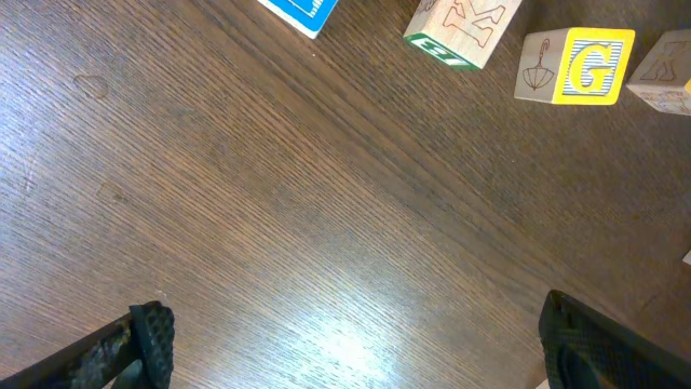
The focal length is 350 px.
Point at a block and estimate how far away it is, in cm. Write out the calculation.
Pixel: (574, 58)
Edge pixels: (572, 103), (576, 27)
Size in pixels = √((576 − 572)² + (103 − 27)²) = 76 px
True size ≈ 3.1 cm
Depth = focal length × true size ÷ size in pixels = 350 × 3.1 ÷ 76 = 14.3 cm
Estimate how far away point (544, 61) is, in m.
0.154
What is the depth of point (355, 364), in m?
0.227
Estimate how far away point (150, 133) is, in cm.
16.5
